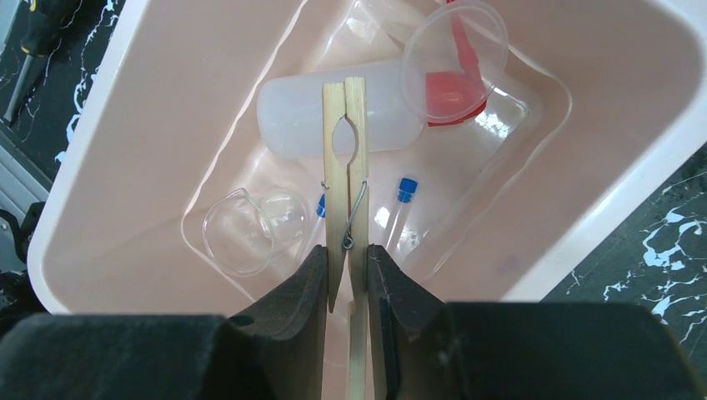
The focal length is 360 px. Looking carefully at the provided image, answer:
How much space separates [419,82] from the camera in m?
0.226

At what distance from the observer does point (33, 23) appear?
12.97 inches

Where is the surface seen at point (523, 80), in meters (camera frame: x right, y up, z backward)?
(0.109, 0.079, -0.231)

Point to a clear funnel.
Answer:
(454, 50)

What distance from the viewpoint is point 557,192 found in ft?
0.519

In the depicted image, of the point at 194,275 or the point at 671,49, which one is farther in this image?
the point at 194,275

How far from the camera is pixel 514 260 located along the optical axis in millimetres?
151

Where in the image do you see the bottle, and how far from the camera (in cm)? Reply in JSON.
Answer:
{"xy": [298, 117], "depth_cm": 24.1}

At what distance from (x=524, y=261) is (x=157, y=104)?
0.658 ft

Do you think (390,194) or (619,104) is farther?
(390,194)

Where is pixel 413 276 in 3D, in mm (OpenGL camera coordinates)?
(47, -57, -283)

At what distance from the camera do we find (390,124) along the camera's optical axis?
0.234 m

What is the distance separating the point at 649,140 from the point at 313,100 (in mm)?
179

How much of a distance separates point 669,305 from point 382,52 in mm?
272

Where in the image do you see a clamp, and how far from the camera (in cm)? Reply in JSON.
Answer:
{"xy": [347, 167], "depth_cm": 13.6}

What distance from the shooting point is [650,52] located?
0.124 meters

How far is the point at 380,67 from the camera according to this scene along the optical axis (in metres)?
0.233

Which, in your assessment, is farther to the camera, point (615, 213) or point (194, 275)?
point (194, 275)

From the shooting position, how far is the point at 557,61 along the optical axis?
18.7cm

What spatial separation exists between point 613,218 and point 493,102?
0.151 meters

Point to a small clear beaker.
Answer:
(242, 230)
